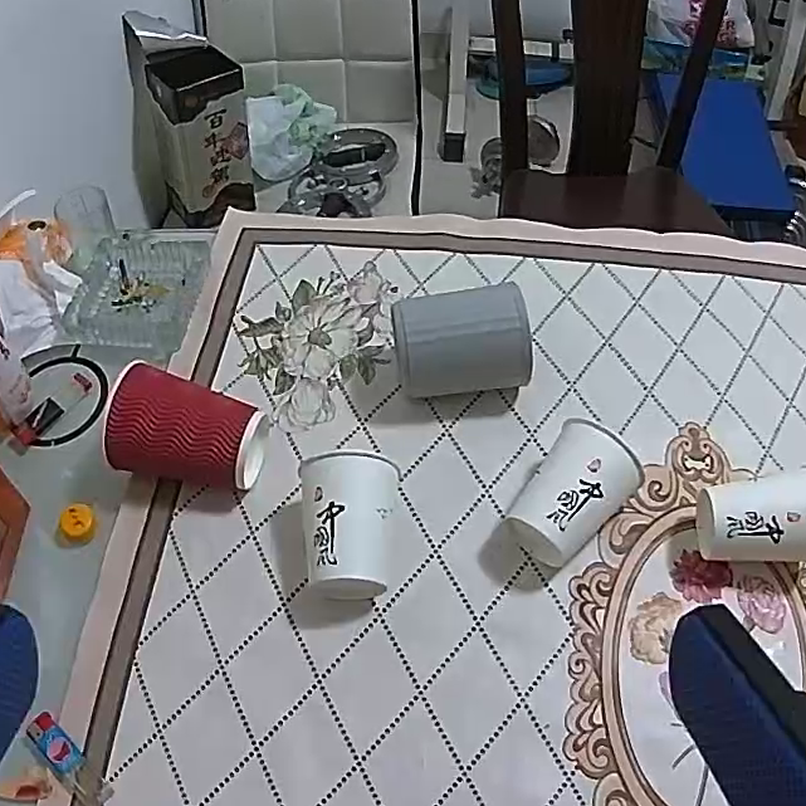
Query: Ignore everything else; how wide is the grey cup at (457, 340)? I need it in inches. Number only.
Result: 4.2
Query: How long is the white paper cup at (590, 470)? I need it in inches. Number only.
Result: 4.0
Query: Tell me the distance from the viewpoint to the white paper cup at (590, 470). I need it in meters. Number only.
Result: 0.514
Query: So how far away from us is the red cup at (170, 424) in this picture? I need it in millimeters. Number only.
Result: 557
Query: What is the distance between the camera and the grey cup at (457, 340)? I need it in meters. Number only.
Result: 0.585
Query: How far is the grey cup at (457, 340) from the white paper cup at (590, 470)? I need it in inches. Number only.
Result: 5.7
